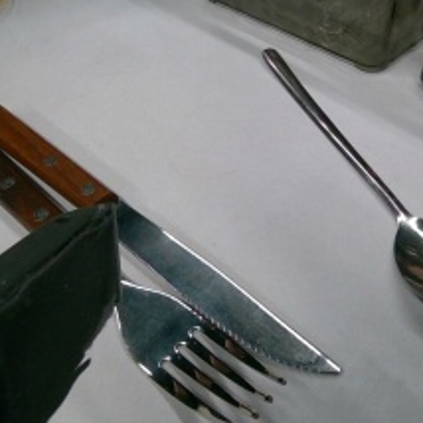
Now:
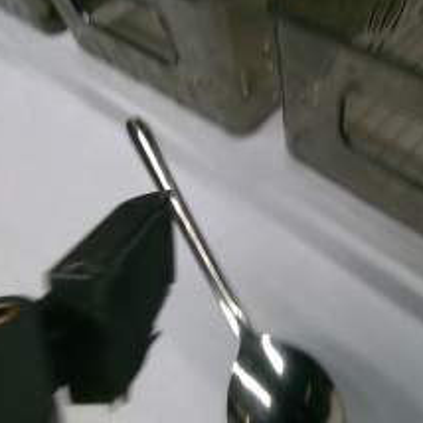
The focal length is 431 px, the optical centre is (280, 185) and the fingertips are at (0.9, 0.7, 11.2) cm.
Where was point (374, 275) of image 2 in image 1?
out of view
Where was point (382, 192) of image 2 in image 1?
out of view
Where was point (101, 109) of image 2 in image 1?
[234, 43]
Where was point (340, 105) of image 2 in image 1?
out of view
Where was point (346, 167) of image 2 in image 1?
out of view
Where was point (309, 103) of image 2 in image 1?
out of view
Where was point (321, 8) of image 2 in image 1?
out of view
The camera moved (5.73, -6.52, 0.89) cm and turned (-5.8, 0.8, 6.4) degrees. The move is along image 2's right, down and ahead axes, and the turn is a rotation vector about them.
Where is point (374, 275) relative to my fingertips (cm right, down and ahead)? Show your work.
In image 1: out of view, so can't triangulate
Depth by eye: about 16.8 cm
Right of the camera = (x - centre x) * depth / focal length = (374 - 280) * 16.8 / 431 = 3.7 cm
Down from the camera = (y - centre y) * depth / focal length = (275 - 185) * 16.8 / 431 = 3.5 cm
Offset = (right, down, depth) - fingertips = (3.7, 3.5, 16.8) - (0.9, 0.7, 11.2) = (2.8, 2.8, 5.6) cm
If I closed now, would that point be between the fingertips? no
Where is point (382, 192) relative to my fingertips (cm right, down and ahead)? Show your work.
In image 1: out of view, so can't triangulate
Depth by eye: about 17.0 cm
Right of the camera = (x - centre x) * depth / focal length = (382 - 280) * 17.0 / 431 = 4.0 cm
Down from the camera = (y - centre y) * depth / focal length = (192 - 185) * 17.0 / 431 = 0.3 cm
Offset = (right, down, depth) - fingertips = (4.0, 0.3, 17.0) - (0.9, 0.7, 11.2) = (3.1, -0.4, 5.8) cm
If I closed now, would that point be between the fingertips? no
